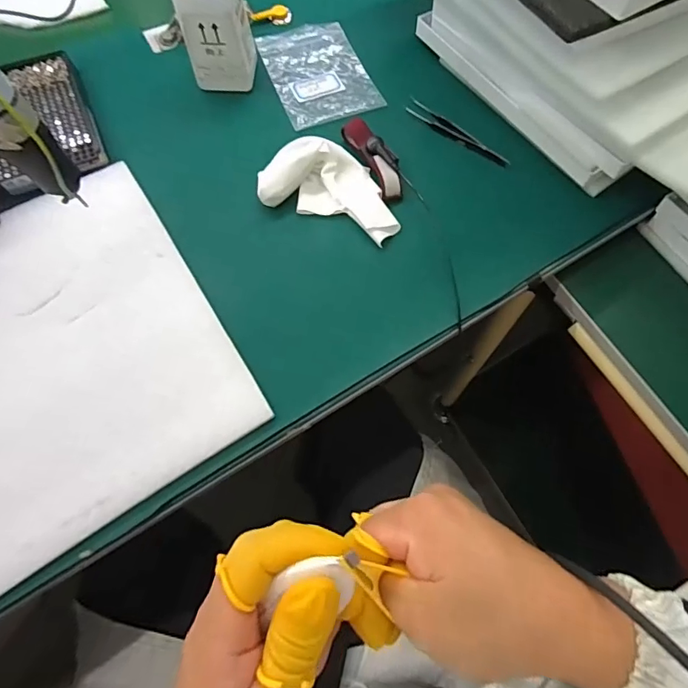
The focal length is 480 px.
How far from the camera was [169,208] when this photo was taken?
1.341ft

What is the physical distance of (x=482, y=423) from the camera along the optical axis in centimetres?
91.6

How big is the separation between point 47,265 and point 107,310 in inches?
2.42

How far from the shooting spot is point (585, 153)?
15.16 inches

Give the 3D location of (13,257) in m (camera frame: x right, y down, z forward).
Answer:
(-0.253, -0.070, 0.390)

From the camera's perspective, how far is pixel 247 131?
443 millimetres

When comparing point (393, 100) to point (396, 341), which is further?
point (393, 100)

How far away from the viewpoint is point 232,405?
0.349 metres

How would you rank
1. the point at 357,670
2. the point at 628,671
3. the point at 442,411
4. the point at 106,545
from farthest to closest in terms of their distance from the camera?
1. the point at 442,411
2. the point at 357,670
3. the point at 106,545
4. the point at 628,671

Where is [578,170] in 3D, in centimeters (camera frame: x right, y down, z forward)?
(21.4, -15.8, 39.8)

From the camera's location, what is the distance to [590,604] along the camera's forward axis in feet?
0.724

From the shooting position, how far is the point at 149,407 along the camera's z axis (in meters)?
0.352

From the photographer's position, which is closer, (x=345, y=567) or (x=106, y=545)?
(x=345, y=567)

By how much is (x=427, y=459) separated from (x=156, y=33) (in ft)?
1.778

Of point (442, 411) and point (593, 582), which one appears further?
point (442, 411)

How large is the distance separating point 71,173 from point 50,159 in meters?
0.030

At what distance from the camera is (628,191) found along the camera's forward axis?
404mm

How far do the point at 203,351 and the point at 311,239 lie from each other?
126mm

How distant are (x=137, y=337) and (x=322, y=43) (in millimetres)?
349

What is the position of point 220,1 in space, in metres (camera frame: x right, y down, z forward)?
(-0.101, -0.282, 0.367)

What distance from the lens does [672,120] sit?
32.3 cm

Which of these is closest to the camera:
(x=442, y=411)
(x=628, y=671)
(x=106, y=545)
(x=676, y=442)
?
(x=628, y=671)

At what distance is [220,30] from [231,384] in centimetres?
29.9
